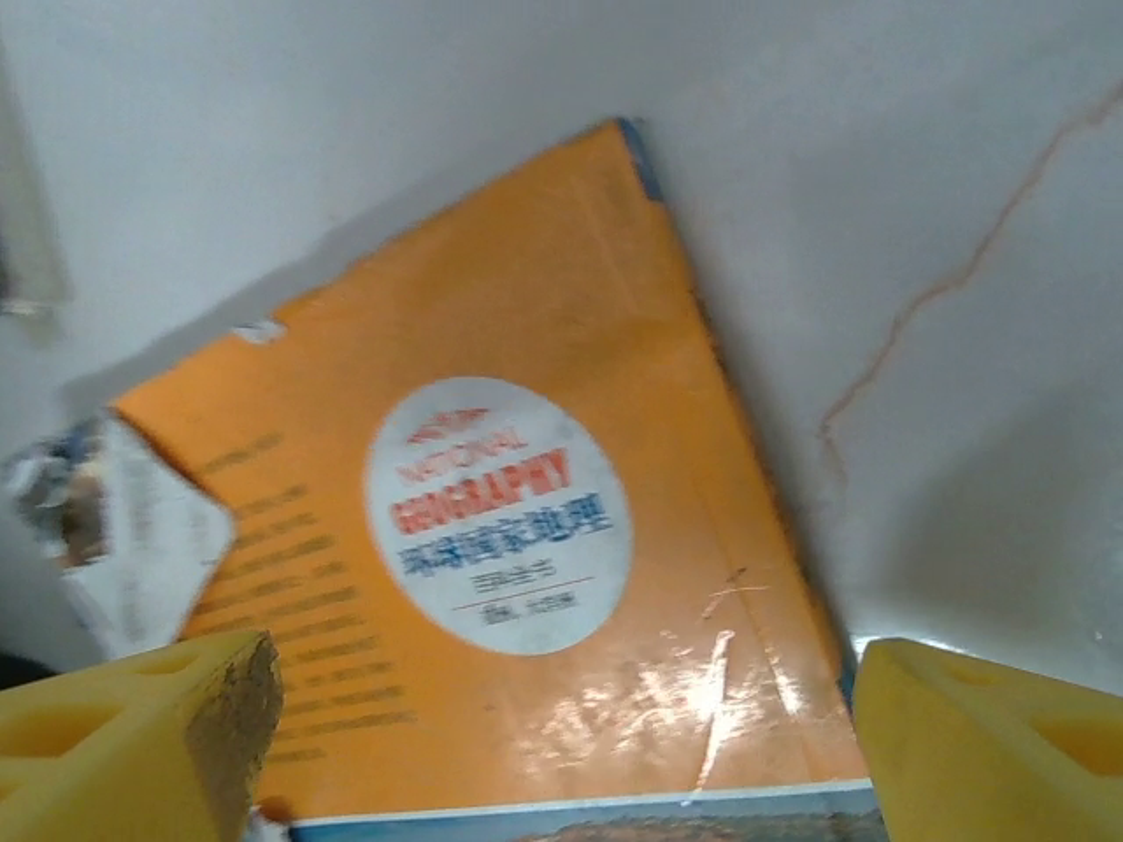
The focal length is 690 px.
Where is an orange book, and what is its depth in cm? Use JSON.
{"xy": [513, 560], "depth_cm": 12.1}
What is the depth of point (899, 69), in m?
0.082
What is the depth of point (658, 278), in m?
0.098
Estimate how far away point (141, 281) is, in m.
0.147
